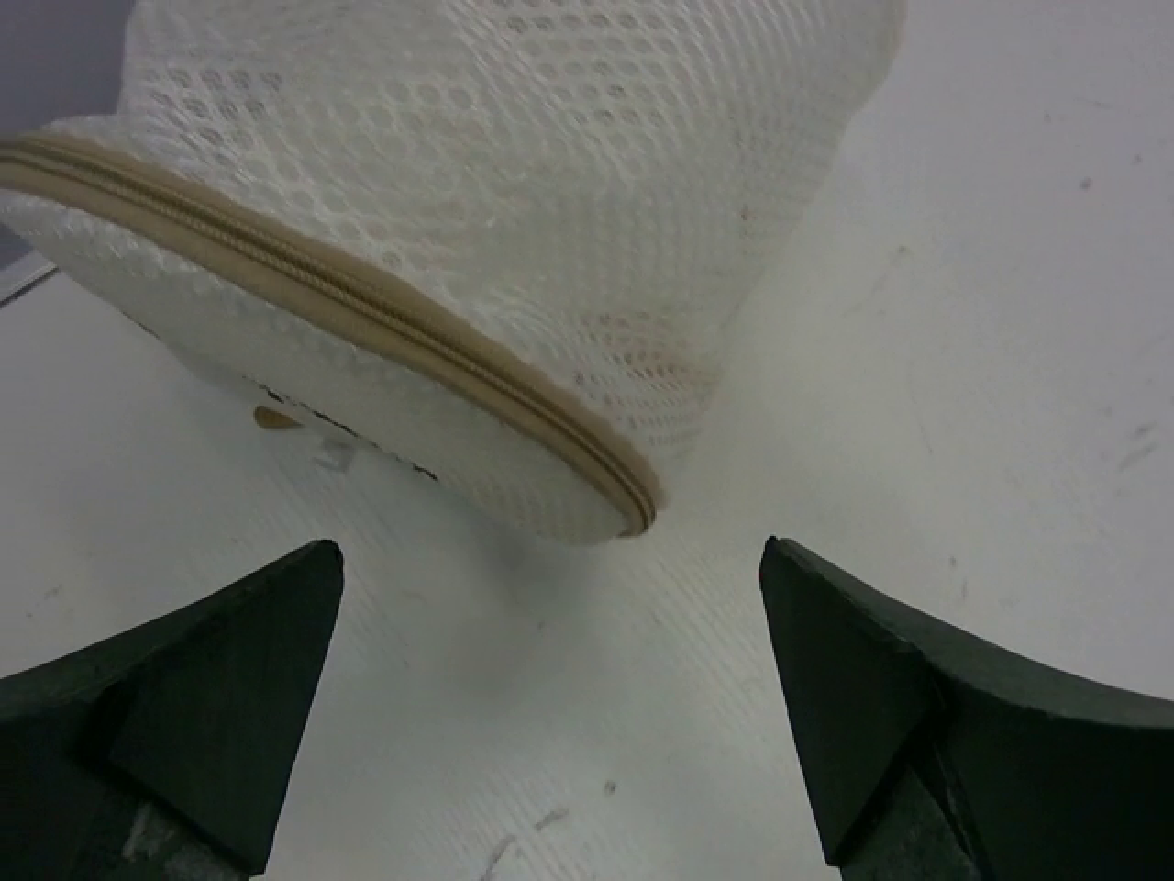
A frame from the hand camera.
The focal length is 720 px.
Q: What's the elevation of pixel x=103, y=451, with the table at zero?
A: Its height is 0.0 inches.
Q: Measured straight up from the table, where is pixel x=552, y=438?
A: It's 5.4 inches up.
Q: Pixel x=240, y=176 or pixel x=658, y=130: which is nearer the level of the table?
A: Pixel x=658, y=130 is lower.
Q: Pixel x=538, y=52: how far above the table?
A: Its height is 5.8 inches.
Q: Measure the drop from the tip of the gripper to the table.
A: The tips are 4.5 inches up.
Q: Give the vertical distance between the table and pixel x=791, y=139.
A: Its height is 4.3 inches.
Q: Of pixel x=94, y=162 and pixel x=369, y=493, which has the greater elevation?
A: Pixel x=94, y=162 is higher.
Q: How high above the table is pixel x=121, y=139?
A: Its height is 6.2 inches.
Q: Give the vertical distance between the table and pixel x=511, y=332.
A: It's 5.6 inches up.
